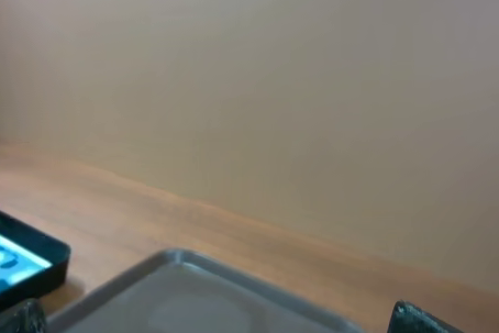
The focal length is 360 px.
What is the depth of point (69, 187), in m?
0.701
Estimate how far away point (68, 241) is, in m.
0.524
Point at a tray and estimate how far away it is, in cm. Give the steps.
Position in the image: (185, 323)
Opposite edges: (52, 317), (343, 317)
Apparent size = 343 - 52 = 291 px
Actual size: about 32.8 cm
Depth = focal length * actual size / apparent size = 360 * 32.8 / 291 = 40.6 cm
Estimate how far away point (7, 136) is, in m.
0.938
